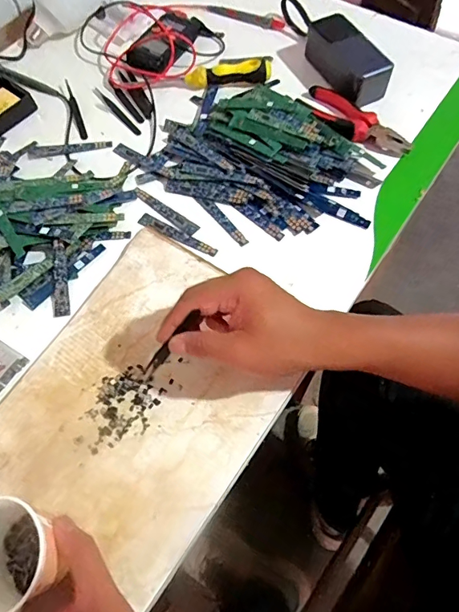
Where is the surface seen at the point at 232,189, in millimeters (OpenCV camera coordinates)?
(3, -135, 518)

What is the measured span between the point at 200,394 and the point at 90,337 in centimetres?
12.5

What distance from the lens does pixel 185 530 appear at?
36.7 cm

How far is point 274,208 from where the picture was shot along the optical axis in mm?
507

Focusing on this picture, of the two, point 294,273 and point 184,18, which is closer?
point 294,273

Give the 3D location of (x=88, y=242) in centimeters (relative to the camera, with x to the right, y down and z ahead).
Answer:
(-15.7, -7.1, 49.8)

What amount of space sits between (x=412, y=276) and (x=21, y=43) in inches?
40.77

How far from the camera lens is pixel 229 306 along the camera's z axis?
353 millimetres

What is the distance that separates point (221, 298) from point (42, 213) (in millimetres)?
260

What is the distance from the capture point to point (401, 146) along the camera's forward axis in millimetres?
534

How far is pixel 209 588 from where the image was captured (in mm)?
865

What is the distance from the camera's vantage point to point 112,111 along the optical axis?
595mm

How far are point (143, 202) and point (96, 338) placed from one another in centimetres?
17.6

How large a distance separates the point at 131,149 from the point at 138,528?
1.394 feet

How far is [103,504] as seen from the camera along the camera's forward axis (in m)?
0.38

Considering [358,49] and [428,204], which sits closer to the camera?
[358,49]

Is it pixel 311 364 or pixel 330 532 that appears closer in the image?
pixel 311 364

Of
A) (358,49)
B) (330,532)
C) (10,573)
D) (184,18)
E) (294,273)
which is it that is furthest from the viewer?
(330,532)

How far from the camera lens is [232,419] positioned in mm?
407

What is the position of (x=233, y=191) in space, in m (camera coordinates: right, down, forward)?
(0.004, -0.133, 0.518)

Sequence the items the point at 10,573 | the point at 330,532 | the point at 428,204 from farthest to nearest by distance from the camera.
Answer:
the point at 428,204, the point at 330,532, the point at 10,573

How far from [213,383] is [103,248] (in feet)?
0.66

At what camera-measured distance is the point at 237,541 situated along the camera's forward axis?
912 millimetres
